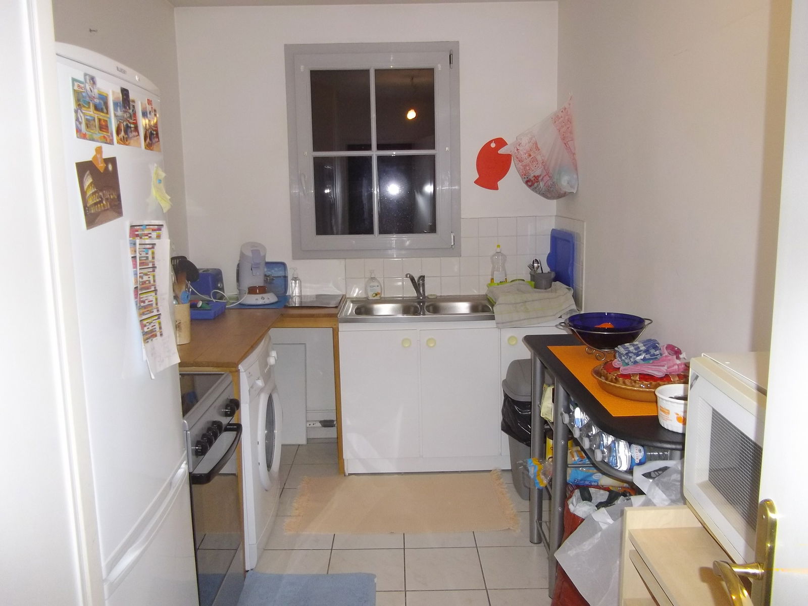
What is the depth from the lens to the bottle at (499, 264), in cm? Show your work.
Edges: (498, 244), (498, 284)
True span across the view: about 22.4 cm
Span in the image = 284 - 244 = 40 px
Focal length: about 630 px
Depth = focal length * true span / span in the image = 630 * 22.4 / 40 = 352.8 cm
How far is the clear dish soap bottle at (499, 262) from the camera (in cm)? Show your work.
Edges: (498, 244), (498, 283)
True span across the view: about 22.3 cm
Span in the image = 283 - 244 = 39 px
Depth = focal length * true span / span in the image = 630 * 22.3 / 39 = 360.2 cm
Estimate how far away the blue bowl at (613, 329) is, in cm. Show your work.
Edges: (563, 322), (651, 322)
True span across the view: about 31.2 cm
Span in the image = 651 - 563 = 88 px
Depth = focal length * true span / span in the image = 630 * 31.2 / 88 = 223.4 cm
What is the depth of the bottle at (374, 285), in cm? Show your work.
Edges: (371, 270), (371, 299)
True span across the view: about 16.4 cm
Span in the image = 299 - 270 = 29 px
Depth = focal length * true span / span in the image = 630 * 16.4 / 29 = 356.3 cm
